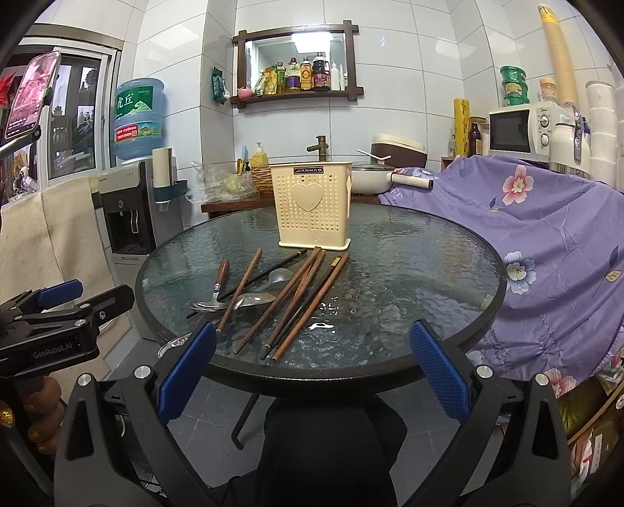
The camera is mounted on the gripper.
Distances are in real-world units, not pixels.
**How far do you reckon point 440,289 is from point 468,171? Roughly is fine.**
About 37 inches.

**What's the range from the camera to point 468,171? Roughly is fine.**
About 36 inches.

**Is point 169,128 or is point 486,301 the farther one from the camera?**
Point 169,128.

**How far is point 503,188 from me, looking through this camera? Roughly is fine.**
About 27 inches.

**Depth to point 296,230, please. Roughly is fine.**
About 18 inches.

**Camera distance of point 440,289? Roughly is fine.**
About 12 inches.

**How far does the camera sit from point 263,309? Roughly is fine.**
About 11 inches.

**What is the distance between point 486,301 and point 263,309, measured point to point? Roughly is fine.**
About 11 inches.

